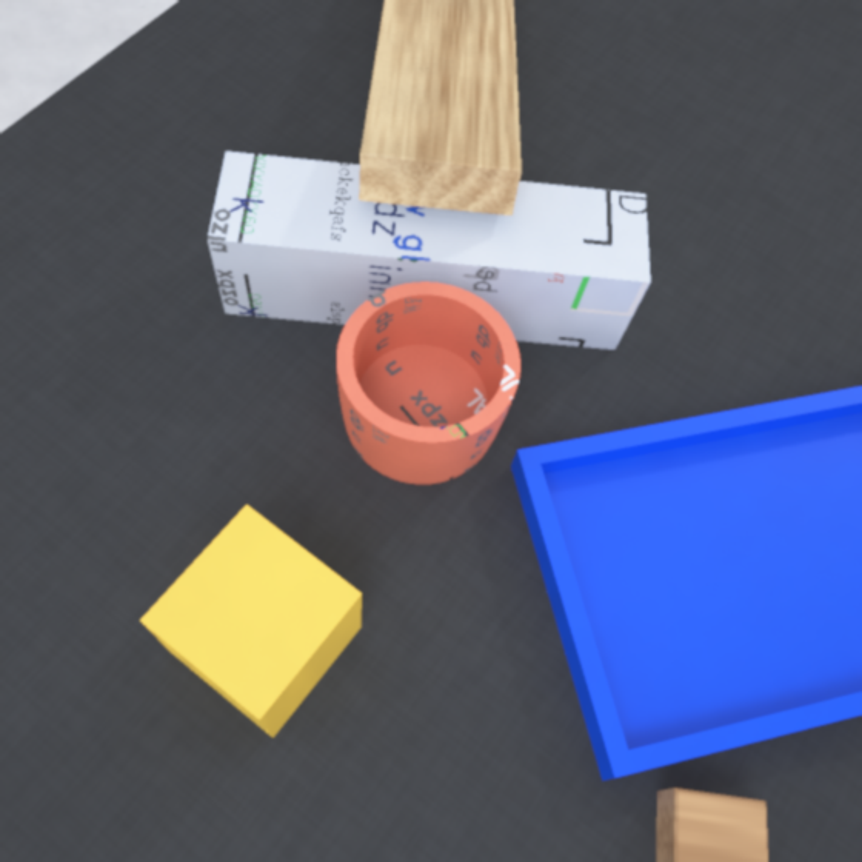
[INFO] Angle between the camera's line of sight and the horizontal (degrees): 64 deg
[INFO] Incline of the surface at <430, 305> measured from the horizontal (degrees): 89 deg
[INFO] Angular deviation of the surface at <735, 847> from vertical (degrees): 90 deg
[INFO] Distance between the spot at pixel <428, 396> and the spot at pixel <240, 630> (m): 0.093 meters
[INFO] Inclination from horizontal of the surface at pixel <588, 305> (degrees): 90 deg
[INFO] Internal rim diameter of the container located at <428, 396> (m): 0.041 meters
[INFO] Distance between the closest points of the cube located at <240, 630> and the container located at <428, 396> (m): 0.037 meters
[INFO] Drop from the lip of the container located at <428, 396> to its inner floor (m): 0.026 meters
